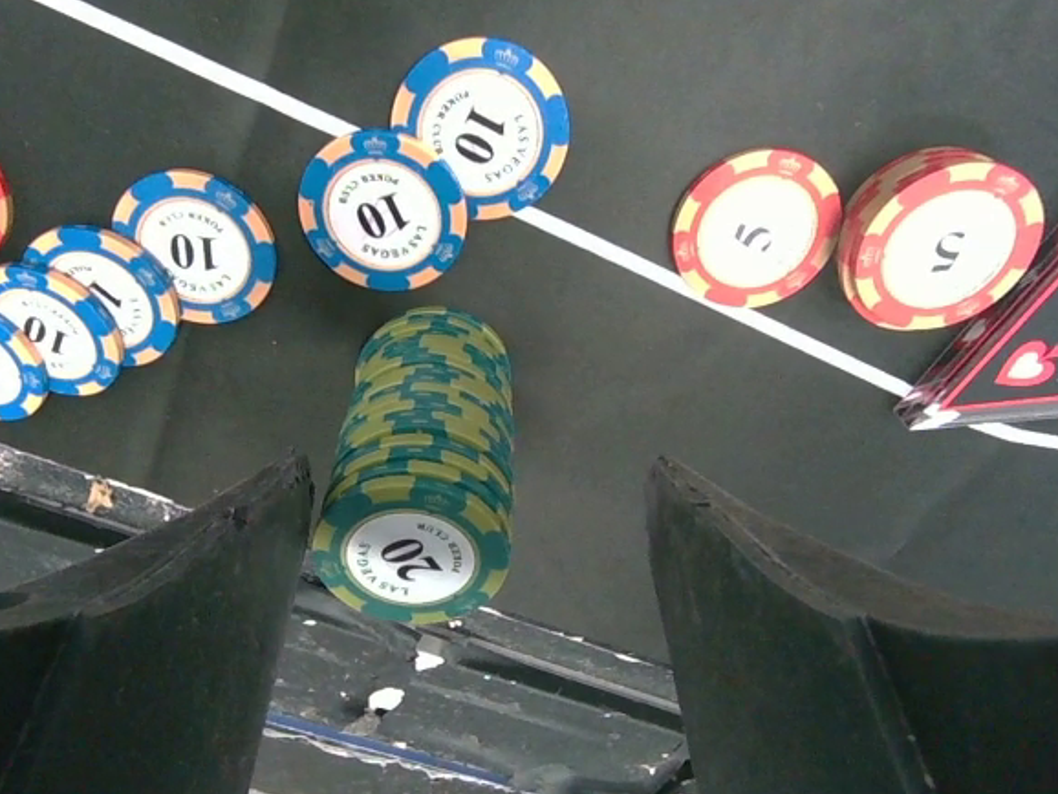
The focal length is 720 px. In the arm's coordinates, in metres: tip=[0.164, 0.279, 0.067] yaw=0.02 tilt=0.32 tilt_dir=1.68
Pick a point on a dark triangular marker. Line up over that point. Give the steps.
Dark triangular marker: pixel (994, 363)
Where the gripper would land: (475, 473)
Gap right in the picture ≈ 0.134 m
Gap up in the picture ≈ 0.001 m
Picture right, in the arm's axes = (cos(yaw), sin(yaw)) = (cos(0.02), sin(0.02)) = (1.000, 0.020)
Picture up, in the arm's axes = (-sin(yaw), cos(yaw)) = (-0.020, 1.000)
Move = gap right · picture right + gap up · picture up = 0.134 · (1.000, 0.020) + 0.001 · (-0.020, 1.000) = (0.134, 0.004) m
Target = tip + move = (0.164, 0.279) + (0.134, 0.004) = (0.298, 0.283) m
Length of the move = √(0.134² + 0.004²) = 0.134 m
Already lined up (within 0.02 m)? 0.134 ≥ 0.02, so no
